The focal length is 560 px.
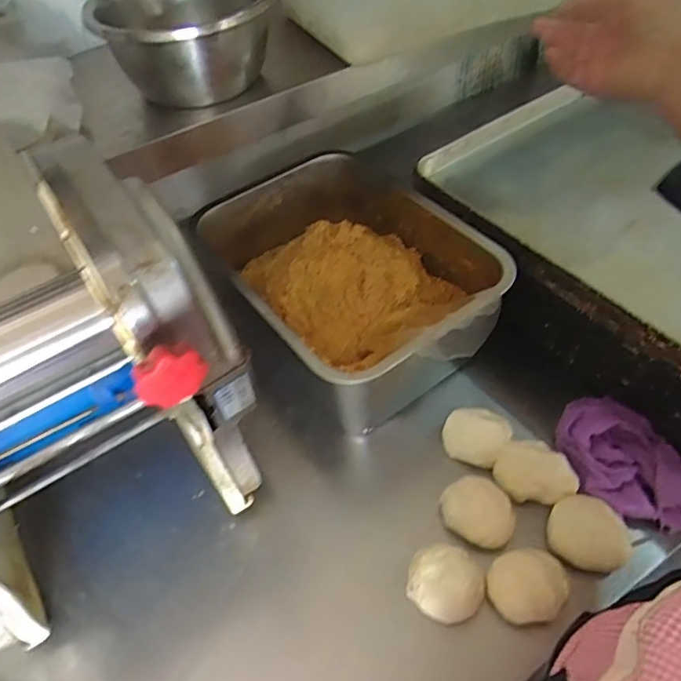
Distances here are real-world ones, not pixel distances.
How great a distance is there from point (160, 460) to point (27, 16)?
559mm

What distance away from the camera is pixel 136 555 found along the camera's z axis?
1.975ft

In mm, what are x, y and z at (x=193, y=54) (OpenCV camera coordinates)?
(-146, -283, 550)

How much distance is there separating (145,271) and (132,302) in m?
0.021

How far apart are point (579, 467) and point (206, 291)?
441mm

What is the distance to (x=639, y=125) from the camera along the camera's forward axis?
82.3 centimetres

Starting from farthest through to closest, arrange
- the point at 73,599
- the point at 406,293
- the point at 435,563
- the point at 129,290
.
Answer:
1. the point at 406,293
2. the point at 73,599
3. the point at 435,563
4. the point at 129,290

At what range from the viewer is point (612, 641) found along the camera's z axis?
0.375 meters

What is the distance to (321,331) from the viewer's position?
668mm

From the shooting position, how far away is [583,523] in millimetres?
560

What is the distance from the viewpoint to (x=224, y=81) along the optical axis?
586 millimetres

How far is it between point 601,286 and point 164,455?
1.863 feet

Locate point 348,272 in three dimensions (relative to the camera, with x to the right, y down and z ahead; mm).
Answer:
(10, -82, 677)

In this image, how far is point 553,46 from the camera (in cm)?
47.0

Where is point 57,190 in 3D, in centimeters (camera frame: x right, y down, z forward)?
(-20.3, -10.8, 39.6)

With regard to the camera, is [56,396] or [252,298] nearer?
[56,396]

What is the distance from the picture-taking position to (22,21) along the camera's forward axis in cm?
66.3

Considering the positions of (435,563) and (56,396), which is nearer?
(56,396)

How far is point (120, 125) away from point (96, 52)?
0.285 feet

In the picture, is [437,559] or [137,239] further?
[437,559]

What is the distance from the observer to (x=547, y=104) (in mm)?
900

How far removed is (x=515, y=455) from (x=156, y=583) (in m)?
0.402

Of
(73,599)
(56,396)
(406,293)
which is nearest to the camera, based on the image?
(56,396)
